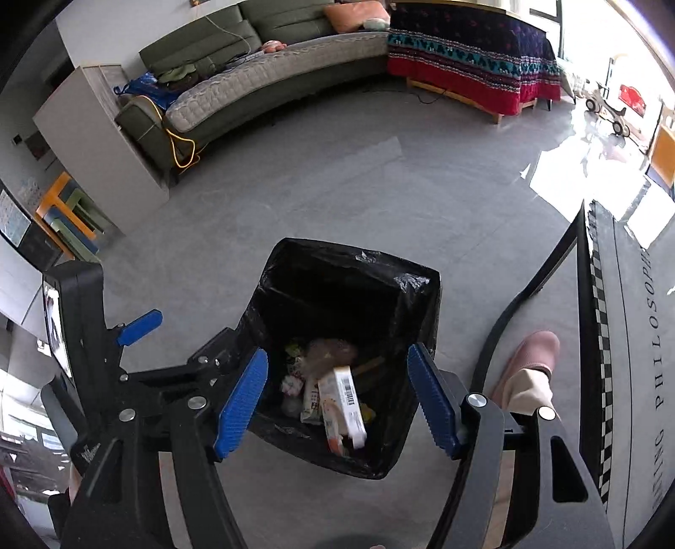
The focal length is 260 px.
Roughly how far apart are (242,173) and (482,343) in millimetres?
1178

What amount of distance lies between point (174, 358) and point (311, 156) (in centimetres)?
96.3

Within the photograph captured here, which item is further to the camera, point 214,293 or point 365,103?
point 365,103

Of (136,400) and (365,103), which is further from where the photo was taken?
(365,103)

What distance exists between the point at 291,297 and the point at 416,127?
1067 mm

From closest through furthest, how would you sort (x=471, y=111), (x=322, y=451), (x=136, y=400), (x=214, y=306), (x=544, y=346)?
(x=136, y=400), (x=322, y=451), (x=544, y=346), (x=214, y=306), (x=471, y=111)

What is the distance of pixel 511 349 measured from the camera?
0.519 metres

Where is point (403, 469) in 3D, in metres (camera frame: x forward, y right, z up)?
(0.442, 0.142, -0.398)

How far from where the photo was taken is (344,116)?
120.0 centimetres

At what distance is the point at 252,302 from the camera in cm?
46.3

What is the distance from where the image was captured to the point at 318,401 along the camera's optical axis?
48.9 centimetres

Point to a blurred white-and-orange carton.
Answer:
[343, 412]

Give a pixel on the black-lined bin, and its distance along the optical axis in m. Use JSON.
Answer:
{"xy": [404, 295], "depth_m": 0.388}

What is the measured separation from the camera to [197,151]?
1147 mm

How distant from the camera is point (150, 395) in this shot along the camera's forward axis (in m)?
0.114

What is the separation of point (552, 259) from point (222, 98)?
145.4 centimetres

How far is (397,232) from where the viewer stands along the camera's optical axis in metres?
0.754

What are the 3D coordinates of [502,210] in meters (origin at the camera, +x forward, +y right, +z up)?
(0.732, 0.561, 0.253)

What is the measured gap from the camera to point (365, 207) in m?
0.828
